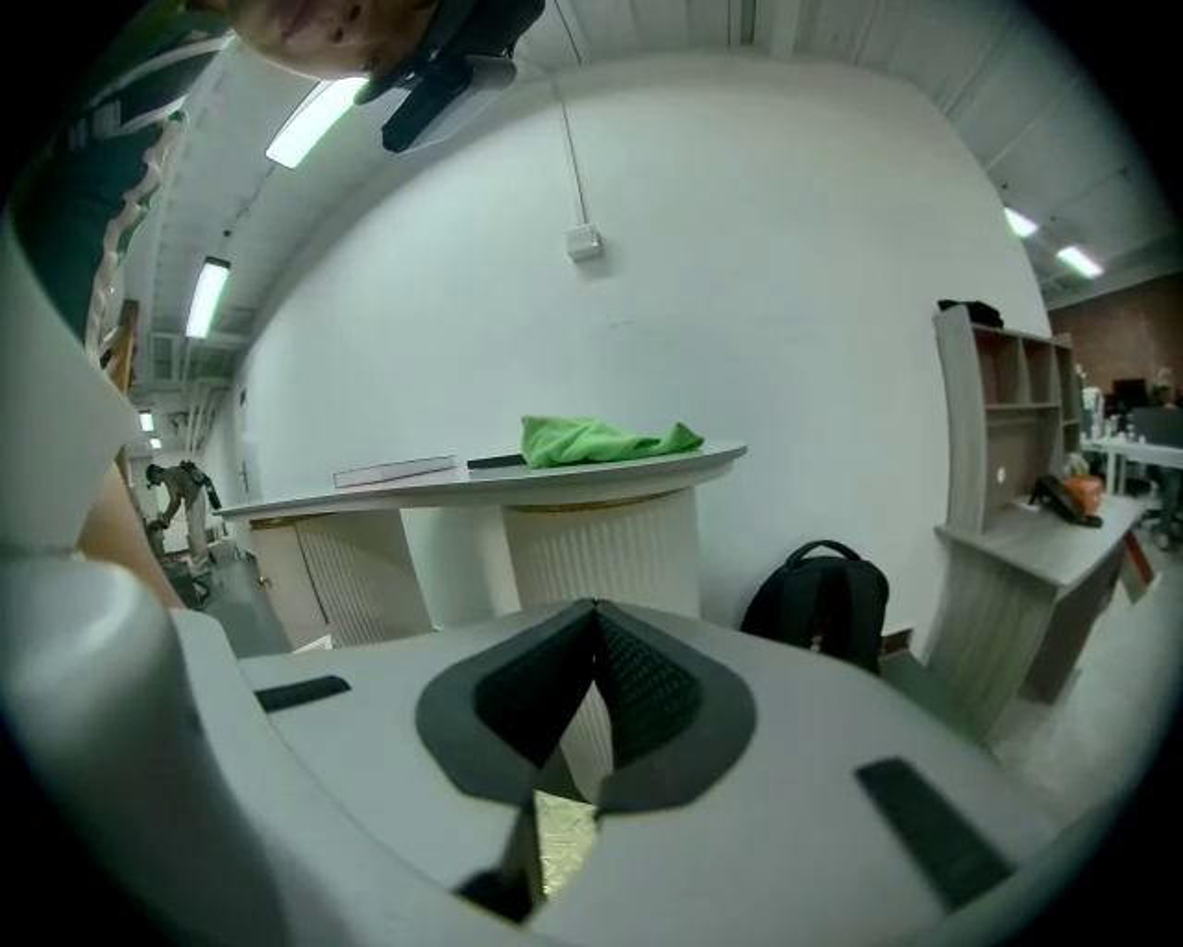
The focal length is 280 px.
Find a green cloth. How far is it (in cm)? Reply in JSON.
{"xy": [601, 439], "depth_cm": 24.4}
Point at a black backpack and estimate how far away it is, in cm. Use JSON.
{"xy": [817, 602], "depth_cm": 41.1}
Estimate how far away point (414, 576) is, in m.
0.656
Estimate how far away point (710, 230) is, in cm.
56.0
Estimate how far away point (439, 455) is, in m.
0.841
